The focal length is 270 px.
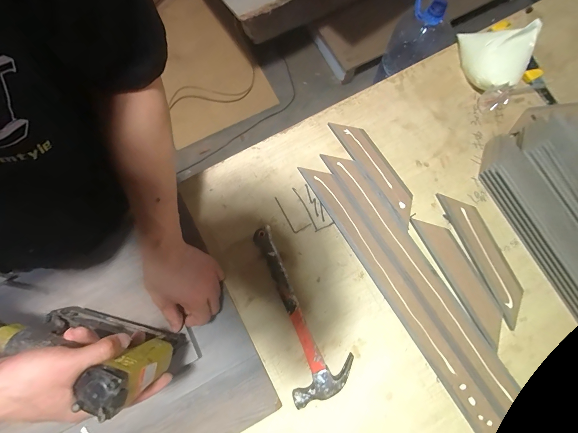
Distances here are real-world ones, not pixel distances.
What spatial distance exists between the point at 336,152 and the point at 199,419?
0.472 meters

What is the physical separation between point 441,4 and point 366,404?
1.161 meters

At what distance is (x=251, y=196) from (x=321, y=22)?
1275mm

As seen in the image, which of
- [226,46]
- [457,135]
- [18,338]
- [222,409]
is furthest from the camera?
[226,46]

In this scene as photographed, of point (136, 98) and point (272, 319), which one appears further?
point (272, 319)

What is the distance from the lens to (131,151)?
30.9cm

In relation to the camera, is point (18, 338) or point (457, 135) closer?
point (18, 338)

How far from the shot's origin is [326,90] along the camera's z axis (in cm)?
137.9

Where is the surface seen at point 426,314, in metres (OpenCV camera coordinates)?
(0.213, 0.152, 0.423)

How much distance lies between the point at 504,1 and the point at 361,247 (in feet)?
5.813

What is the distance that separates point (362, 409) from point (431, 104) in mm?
529

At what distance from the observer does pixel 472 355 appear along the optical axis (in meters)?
0.407

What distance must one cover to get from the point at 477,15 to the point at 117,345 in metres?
2.185

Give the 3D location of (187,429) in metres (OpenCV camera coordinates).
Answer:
(-0.148, 0.310, 0.397)

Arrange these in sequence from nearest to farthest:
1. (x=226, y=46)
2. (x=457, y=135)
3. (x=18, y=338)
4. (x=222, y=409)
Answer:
(x=18, y=338) → (x=222, y=409) → (x=457, y=135) → (x=226, y=46)

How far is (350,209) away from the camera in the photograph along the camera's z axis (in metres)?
0.457

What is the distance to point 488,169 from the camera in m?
0.453

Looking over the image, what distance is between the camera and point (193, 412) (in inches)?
15.80

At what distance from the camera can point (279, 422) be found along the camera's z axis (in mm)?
397

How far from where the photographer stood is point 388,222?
0.452 meters

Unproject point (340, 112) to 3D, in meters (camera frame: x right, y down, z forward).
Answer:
(0.094, -0.191, 0.502)

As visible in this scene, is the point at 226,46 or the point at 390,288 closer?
the point at 390,288

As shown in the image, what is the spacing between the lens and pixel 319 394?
1.271 ft
